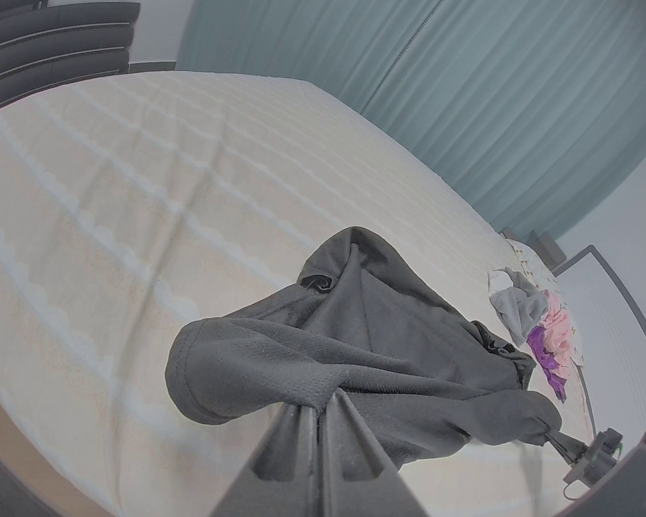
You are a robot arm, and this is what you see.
Q: Of the point at [442, 186] and the point at [196, 281], which lies nearer to the camera?
A: the point at [196, 281]
Q: What is the distance between the camera and the point at [490, 456]? [millimeters]
A: 206 mm
Q: Next: the point at [172, 233] or the point at [487, 286], which is closer to the camera?
A: the point at [172, 233]
Q: Please compute the straight-line distance between the point at [442, 186] and the point at [308, 144]. [millimeters]
A: 813 mm
Q: Estimate depth: the point at [295, 341]. [millimeters]
A: 161 mm
Q: Distance of the point at [308, 144] from the lens? [millimeters]
A: 481 mm
